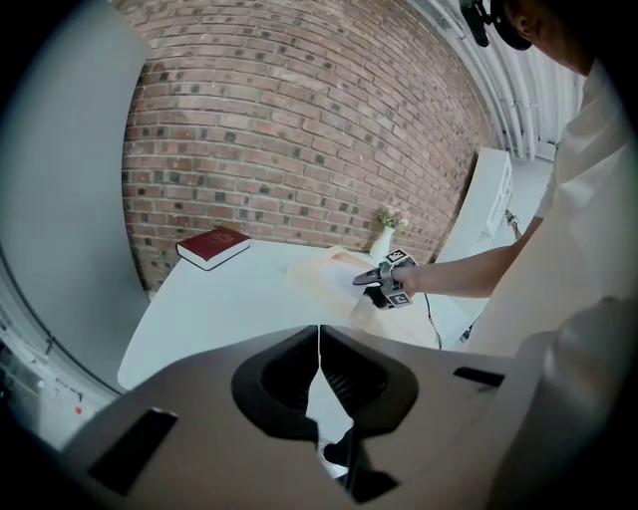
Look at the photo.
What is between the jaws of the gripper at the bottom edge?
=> Nothing, it's empty
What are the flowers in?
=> A white vase
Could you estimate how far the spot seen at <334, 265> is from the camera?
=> That's 67.1 cm.
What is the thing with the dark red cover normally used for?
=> It is a book, normally used for reading.
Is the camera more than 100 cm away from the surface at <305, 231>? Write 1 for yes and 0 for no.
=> 0
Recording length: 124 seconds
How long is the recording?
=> 124 seconds
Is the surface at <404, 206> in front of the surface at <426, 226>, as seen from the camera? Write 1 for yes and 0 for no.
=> 1
